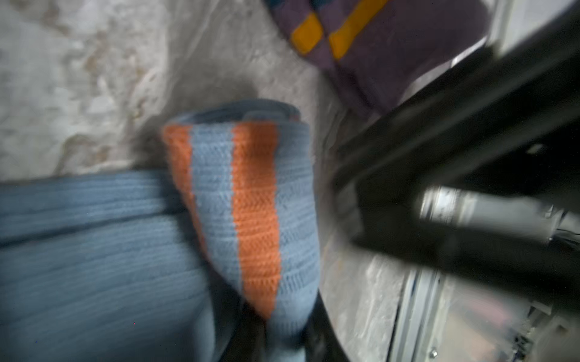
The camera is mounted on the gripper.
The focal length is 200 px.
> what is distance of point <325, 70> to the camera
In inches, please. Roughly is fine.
Maybe 4 in.
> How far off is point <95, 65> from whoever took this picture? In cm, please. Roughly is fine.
Depth: 5 cm.
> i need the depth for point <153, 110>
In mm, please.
The depth is 63 mm.
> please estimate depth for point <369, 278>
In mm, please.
Maybe 144 mm.
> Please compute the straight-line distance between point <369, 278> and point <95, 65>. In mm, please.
Approximately 173 mm.
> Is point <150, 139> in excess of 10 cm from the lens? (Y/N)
N
